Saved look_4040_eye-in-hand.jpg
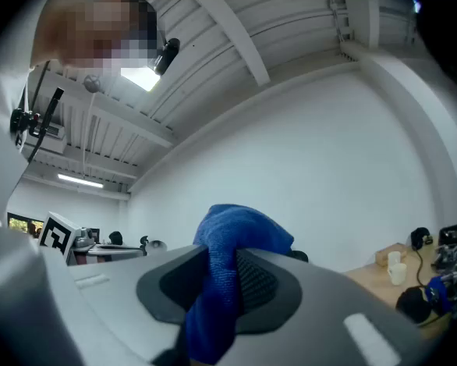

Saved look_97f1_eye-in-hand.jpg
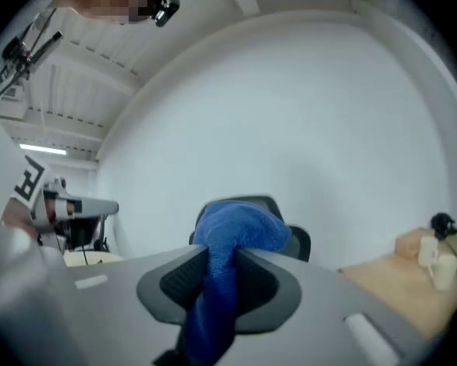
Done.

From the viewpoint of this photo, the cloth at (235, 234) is 4 inches away.
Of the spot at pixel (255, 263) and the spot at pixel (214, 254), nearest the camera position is the spot at pixel (255, 263).
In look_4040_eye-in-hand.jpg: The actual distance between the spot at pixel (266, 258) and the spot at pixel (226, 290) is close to 2 inches.
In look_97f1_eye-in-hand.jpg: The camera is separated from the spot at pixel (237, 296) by 3 inches.
